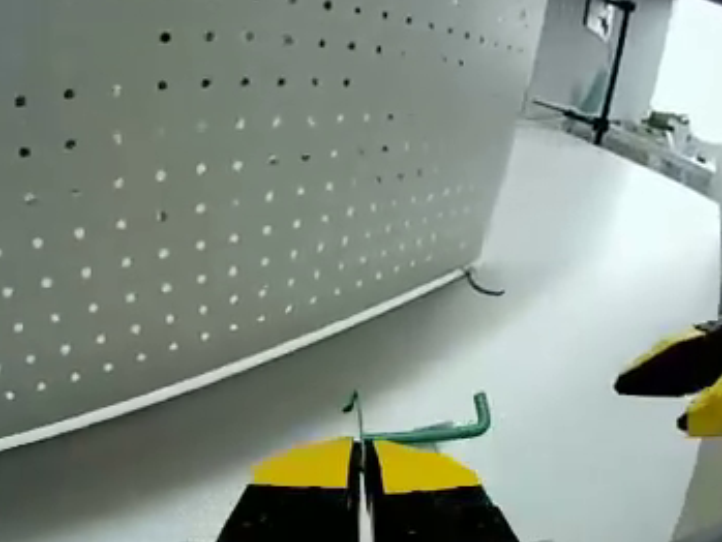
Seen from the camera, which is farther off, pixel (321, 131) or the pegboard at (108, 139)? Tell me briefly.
Pixel (321, 131), I'd say.
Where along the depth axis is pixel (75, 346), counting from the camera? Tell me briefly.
Around 23.7 centimeters.
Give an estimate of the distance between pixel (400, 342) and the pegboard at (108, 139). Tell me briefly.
My estimate is 31.6 centimeters.
